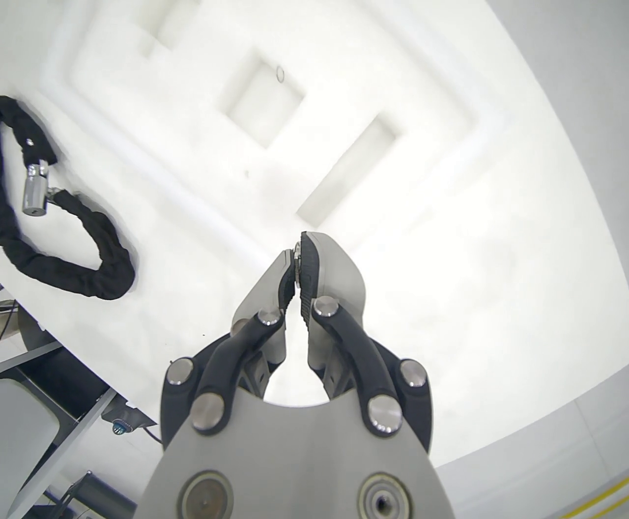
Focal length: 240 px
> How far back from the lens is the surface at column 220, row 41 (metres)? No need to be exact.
0.16 metres
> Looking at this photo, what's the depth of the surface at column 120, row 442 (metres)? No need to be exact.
1.19 metres
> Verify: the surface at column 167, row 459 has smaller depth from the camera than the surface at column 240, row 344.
yes
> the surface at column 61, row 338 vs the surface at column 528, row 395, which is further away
the surface at column 61, row 338
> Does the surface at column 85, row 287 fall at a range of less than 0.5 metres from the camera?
yes
